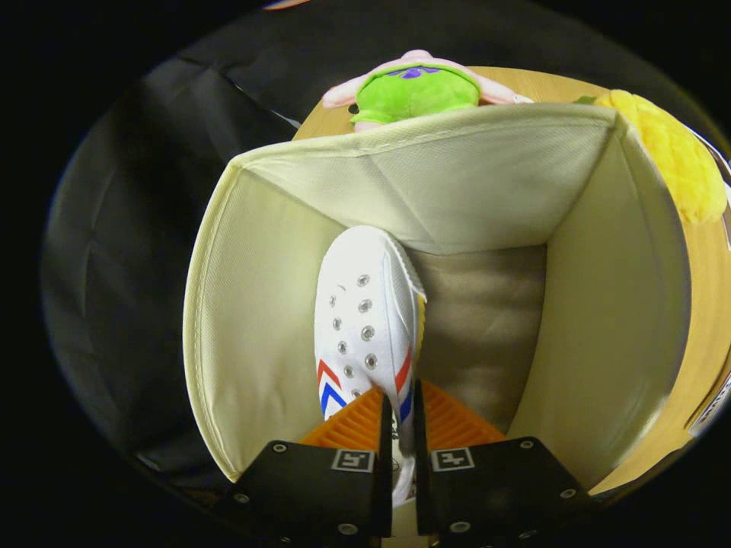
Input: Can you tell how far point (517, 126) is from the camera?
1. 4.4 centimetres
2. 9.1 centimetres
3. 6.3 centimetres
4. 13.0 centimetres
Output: 3
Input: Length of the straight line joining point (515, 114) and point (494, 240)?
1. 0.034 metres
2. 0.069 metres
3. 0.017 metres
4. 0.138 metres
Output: 4
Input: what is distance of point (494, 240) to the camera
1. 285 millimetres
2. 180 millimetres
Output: 2
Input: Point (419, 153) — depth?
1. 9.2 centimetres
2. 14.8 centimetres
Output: 1
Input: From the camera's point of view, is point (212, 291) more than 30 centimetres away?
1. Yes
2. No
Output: 2
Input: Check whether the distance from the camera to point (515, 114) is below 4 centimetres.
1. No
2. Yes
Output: 1
